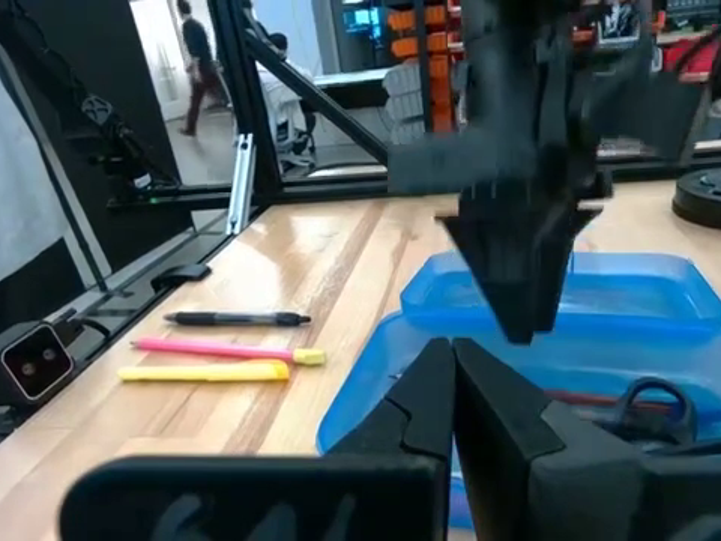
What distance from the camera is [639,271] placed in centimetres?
38.5

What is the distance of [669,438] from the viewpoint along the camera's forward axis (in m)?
0.228

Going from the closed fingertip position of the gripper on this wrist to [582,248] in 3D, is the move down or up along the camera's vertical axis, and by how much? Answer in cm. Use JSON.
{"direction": "up", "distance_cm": 4.0}

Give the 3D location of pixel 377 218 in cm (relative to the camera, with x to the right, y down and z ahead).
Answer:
(2.3, -6.5, 61.9)

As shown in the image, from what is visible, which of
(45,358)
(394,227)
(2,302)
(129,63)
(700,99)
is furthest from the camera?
(129,63)

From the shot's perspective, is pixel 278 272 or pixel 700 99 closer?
pixel 700 99

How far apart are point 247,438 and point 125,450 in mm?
76

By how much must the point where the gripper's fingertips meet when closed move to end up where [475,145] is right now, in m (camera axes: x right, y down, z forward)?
(0.025, -0.067, 0.079)

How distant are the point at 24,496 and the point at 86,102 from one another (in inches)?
23.35

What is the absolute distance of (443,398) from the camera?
7.4 cm

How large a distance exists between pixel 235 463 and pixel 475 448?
0.181 ft

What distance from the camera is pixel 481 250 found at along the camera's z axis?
0.764ft

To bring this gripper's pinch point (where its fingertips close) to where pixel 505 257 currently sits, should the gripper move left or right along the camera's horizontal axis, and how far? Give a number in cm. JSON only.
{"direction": "right", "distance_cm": 4.9}

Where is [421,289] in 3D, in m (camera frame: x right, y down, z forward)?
(0.051, 0.016, 0.405)

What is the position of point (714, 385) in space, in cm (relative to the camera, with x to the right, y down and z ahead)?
(20.1, 6.5, 26.0)

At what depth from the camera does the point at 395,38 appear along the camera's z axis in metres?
2.314

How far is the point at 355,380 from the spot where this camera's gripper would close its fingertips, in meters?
0.184

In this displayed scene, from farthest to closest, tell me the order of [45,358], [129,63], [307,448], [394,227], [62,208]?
[129,63]
[62,208]
[394,227]
[45,358]
[307,448]

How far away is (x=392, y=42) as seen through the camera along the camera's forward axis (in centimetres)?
231.8

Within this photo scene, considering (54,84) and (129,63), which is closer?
(54,84)

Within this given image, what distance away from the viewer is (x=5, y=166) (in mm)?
2070

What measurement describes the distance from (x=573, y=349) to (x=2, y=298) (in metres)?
2.303

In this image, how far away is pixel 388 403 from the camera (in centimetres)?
7.3

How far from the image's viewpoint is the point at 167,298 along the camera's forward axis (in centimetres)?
50.2

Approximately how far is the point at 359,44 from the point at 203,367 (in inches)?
165.54

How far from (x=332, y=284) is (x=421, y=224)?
0.158m

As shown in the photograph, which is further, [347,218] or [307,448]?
[347,218]
